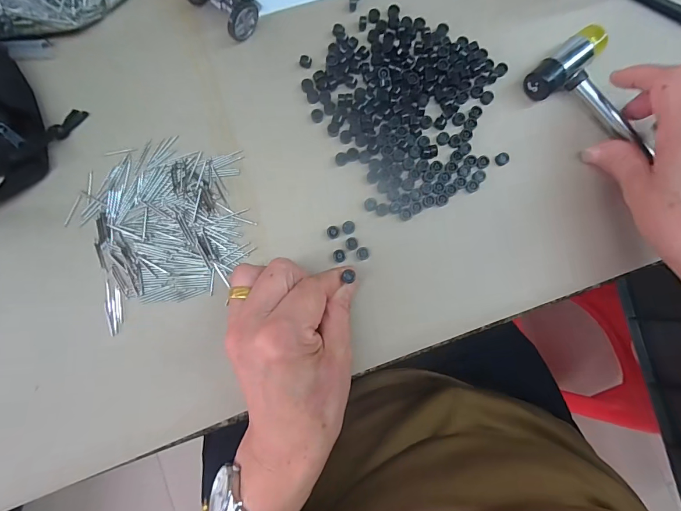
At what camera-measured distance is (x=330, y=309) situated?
23.2 centimetres

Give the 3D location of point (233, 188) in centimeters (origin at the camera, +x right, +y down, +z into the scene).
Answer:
(-7.8, -4.9, 26.4)

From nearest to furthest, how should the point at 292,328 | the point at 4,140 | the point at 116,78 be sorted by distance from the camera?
the point at 292,328 → the point at 4,140 → the point at 116,78

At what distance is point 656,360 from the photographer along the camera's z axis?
1.596ft

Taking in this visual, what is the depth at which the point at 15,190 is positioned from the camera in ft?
0.84

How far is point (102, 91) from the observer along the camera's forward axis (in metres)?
0.27

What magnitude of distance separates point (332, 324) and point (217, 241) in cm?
10.2

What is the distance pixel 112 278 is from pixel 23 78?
0.16 m

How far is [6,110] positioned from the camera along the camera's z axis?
239 mm

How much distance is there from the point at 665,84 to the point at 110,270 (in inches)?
14.78

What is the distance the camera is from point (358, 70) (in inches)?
10.79

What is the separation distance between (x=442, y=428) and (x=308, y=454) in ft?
0.39

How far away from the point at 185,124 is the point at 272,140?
0.217ft

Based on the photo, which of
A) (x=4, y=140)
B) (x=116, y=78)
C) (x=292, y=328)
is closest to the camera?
(x=292, y=328)

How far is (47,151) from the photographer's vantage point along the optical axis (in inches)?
10.06

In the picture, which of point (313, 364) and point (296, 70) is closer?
point (313, 364)

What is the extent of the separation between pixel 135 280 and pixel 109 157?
92mm

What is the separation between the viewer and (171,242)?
0.838ft

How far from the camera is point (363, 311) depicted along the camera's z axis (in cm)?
26.4

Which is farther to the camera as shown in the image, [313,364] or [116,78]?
[116,78]

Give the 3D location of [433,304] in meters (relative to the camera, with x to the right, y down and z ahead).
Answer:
(0.068, 0.035, 0.267)

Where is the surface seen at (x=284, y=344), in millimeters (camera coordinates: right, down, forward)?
(-28, 45, 187)
